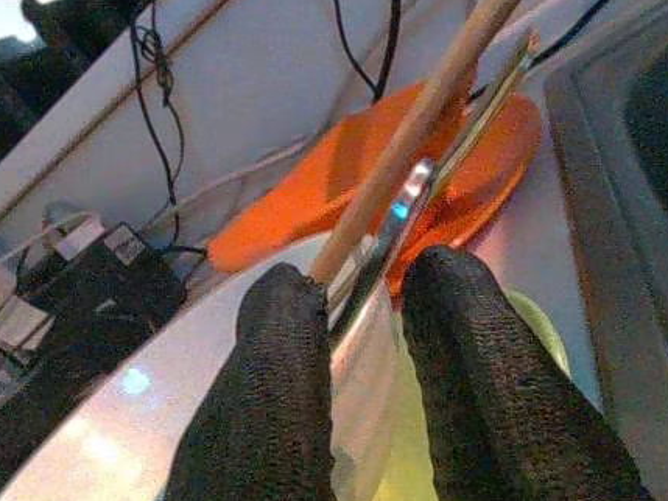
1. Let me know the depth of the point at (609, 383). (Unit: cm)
17.4 cm
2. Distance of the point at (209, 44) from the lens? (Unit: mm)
543 mm
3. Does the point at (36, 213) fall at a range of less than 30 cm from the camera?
Nope
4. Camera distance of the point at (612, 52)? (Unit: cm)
39.8 cm
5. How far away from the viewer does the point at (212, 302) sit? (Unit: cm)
25.8 cm
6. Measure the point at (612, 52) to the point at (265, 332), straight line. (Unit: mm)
392 mm
